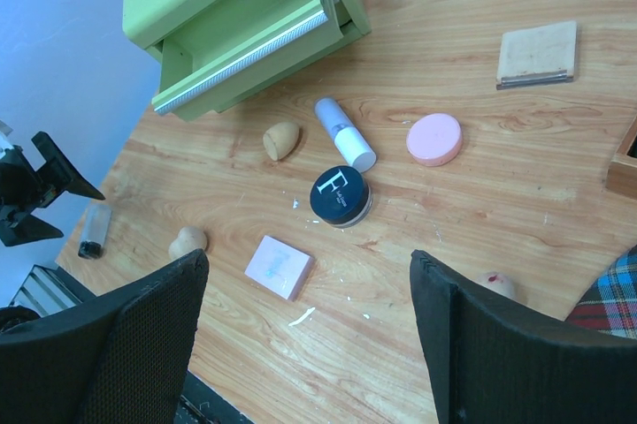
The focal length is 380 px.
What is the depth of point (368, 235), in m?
0.392
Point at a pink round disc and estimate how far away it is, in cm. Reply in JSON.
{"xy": [433, 139], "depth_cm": 38.1}
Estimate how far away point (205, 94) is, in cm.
46.8
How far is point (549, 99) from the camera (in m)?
0.356
